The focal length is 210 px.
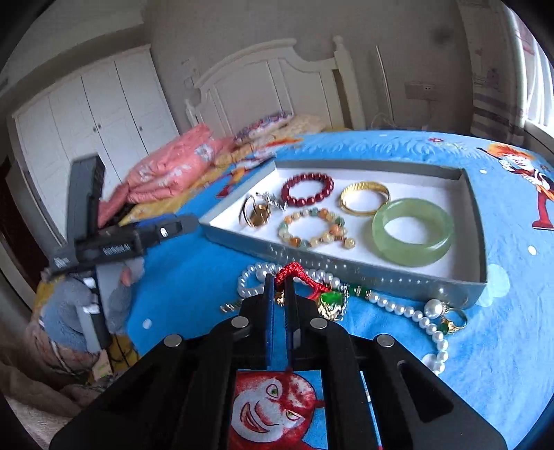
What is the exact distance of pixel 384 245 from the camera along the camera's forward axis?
160 millimetres

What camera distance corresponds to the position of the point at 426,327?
0.344ft

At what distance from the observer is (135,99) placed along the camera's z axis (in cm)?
155.3

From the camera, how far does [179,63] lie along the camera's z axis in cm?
142.0

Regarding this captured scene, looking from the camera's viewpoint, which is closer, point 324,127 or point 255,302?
point 255,302

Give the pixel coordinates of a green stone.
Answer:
[454, 322]

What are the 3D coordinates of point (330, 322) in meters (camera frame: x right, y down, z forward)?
(0.021, 0.038, 0.080)

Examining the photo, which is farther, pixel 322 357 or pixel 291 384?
pixel 291 384

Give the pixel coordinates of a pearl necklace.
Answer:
(409, 312)

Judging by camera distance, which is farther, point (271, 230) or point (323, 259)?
point (271, 230)

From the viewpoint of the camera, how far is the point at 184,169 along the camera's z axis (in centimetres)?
105.1

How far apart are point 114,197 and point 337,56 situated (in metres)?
1.573

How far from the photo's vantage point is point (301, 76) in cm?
102.7

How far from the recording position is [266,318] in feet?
0.270

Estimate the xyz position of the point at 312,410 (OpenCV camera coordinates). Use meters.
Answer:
(0.020, 0.108, 0.092)

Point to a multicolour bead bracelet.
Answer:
(315, 228)

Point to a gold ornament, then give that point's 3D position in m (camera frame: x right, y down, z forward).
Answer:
[256, 215], at (-0.027, -0.017, 0.261)

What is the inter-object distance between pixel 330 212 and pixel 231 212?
0.138 m

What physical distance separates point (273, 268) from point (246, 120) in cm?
155.4

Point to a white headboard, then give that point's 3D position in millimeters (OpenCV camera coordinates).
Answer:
(263,80), at (-98, -984, 1163)

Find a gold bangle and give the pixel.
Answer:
(364, 197)

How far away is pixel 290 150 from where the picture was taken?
1.589 feet

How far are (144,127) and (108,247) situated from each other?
231.7cm
